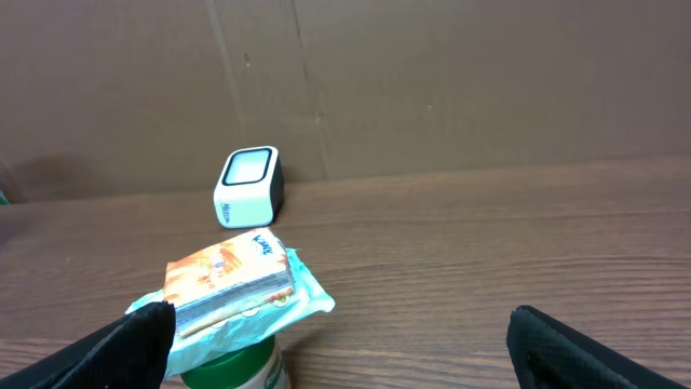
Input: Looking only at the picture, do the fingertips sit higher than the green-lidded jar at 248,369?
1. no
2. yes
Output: 2.
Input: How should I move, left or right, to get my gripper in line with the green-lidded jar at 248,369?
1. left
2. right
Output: 1.
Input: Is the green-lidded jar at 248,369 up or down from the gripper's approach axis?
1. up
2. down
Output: 2.
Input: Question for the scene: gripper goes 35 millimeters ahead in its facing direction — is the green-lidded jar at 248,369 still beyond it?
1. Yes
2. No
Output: 1.
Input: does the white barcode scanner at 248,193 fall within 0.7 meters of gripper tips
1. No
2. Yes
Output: 2.
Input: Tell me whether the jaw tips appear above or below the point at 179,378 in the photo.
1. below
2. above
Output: 2.
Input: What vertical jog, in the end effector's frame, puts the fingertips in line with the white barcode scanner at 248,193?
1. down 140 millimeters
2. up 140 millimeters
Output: 1.
